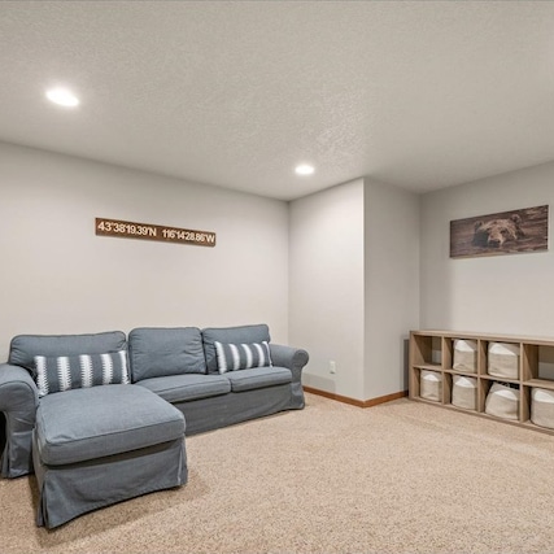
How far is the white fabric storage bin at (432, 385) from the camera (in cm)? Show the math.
Edges: (430, 370), (430, 400)
Physical size ≈ 32.7 cm
Size in the image = 400 - 370 = 30 px
Focal length ≈ 390 px
Distance = focal length · physical size / size in the image = 390 · 32.7 / 30 = 425.1 cm
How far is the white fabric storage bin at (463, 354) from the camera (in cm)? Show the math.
Edges: (464, 339), (464, 372)
Physical size ≈ 34.0 cm
Size in the image = 372 - 339 = 33 px
Distance = focal length · physical size / size in the image = 390 · 34.0 / 33 = 401.8 cm
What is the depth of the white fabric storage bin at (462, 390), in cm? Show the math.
Edges: (464, 376), (464, 409)
Physical size ≈ 33.6 cm
Size in the image = 409 - 376 = 33 px
Distance = focal length · physical size / size in the image = 390 · 33.6 / 33 = 397.1 cm
